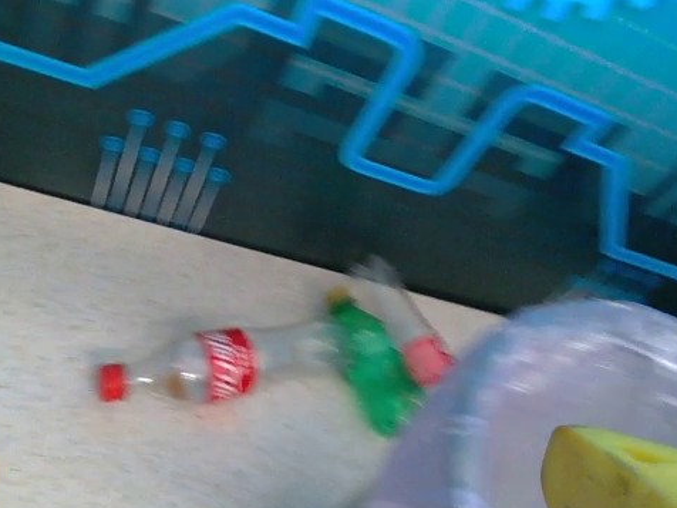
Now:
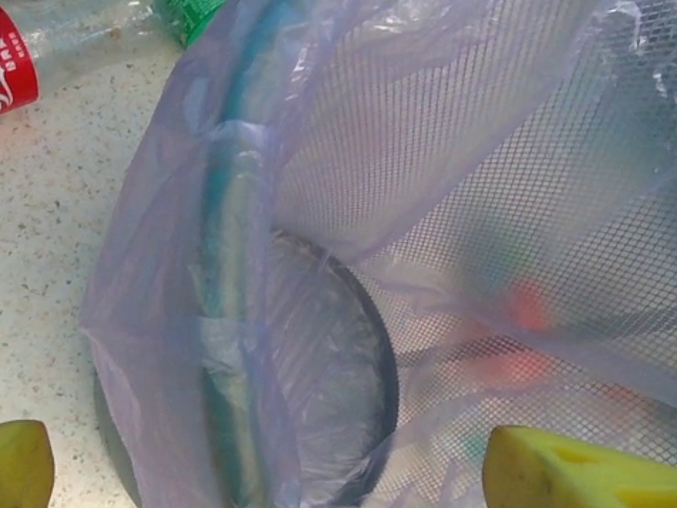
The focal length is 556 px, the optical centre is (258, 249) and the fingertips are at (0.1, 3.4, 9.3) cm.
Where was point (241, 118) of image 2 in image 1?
[465, 414]
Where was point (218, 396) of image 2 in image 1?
out of view
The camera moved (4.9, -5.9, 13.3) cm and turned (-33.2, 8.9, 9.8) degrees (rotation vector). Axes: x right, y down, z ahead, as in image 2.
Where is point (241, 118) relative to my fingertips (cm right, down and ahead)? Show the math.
Same point in image 1: (465, 414)
Lens distortion: small
Without the rotation = (465, 414) rotated by (33.2, -8.9, -9.8) degrees = (368, 53)
Parallax in x = 368 - 241 = 127 px
Pixels from centre = 368 - 258 = 110 px
Depth = (focal length * move right - pixels from centre * move ahead) / parallax = (556 * 4.9 - 110 * 13.3) / 127 = (2724.4 - 1463) / 127 = 1261.4 / 127 = 9.9 cm
Right of the camera = (x - centre x) * depth / focal length = (241 - 258) * 9.9 / 556 = -0.3 cm
Down from the camera = (y - centre y) * depth / focal length = (118 - 249) * 9.9 / 556 = -2.3 cm
From the fingertips = (right, down, depth) - fingertips = (-0.3, -2.3, 9.9) - (0.1, 3.4, 9.3) = (-0.4, -5.7, 0.6) cm
Would the fingertips close on that exact spot? no
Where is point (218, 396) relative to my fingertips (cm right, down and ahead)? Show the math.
Same point in image 1: out of view, so can't triangulate
Depth by eye: about 8.4 cm
Right of the camera = (x - centre x) * depth / focal length = (218 - 258) * 8.4 / 556 = -0.6 cm
Down from the camera = (y - centre y) * depth / focal length = (396 - 249) * 8.4 / 556 = 2.2 cm
From the fingertips = (right, down, depth) - fingertips = (-0.6, 2.2, 8.4) - (0.1, 3.4, 9.3) = (-0.7, -1.2, -0.9) cm
Would the fingertips close on that exact spot? maybe
